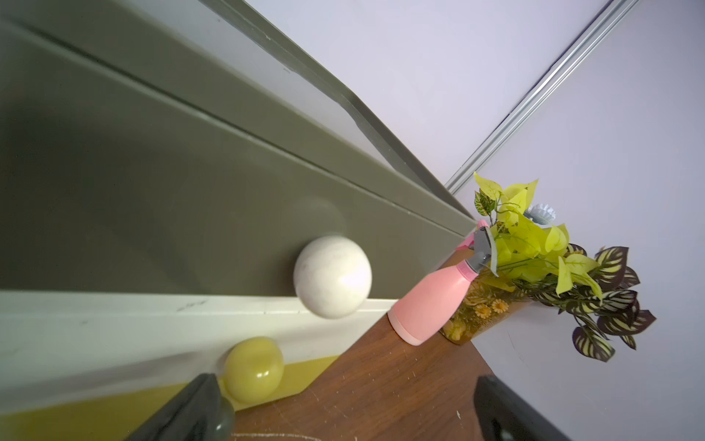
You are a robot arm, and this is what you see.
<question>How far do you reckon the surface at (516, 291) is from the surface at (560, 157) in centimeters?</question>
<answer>Approximately 30.7 cm</answer>
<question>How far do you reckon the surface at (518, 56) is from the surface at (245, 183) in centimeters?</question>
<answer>Approximately 62.0 cm</answer>
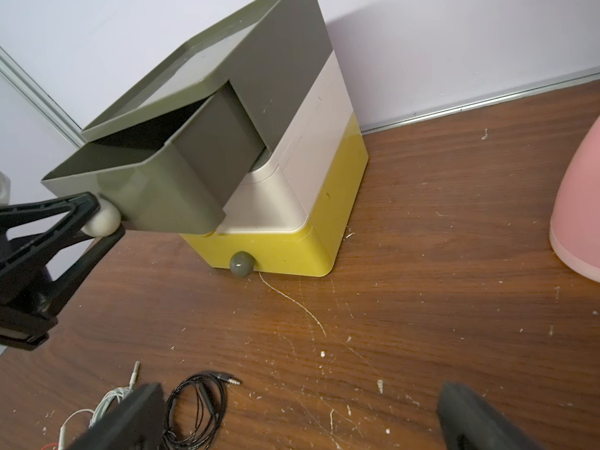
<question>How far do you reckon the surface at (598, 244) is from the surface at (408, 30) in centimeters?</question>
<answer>Approximately 30.5 cm</answer>
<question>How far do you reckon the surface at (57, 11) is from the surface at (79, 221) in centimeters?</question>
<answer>Approximately 50.2 cm</answer>
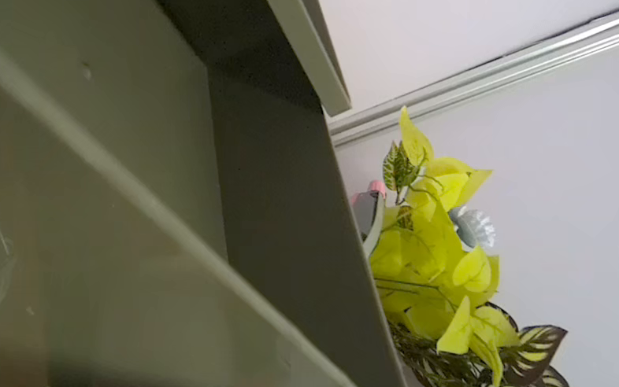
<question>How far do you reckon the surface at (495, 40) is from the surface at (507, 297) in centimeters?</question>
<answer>Approximately 29.7 cm</answer>
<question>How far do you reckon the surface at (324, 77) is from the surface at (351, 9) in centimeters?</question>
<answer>Approximately 43.4 cm</answer>
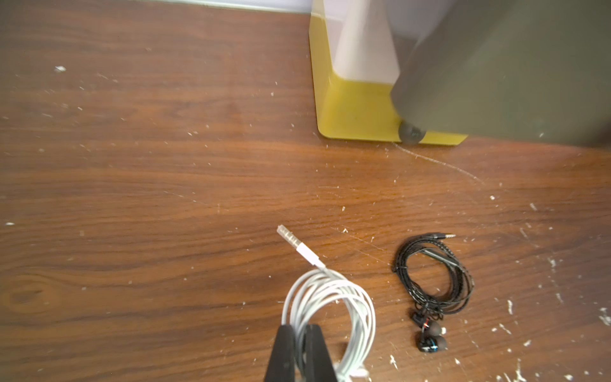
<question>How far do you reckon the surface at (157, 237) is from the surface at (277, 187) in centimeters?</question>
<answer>Approximately 12.0 cm</answer>
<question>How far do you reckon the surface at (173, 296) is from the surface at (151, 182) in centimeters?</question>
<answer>Approximately 10.9 cm</answer>
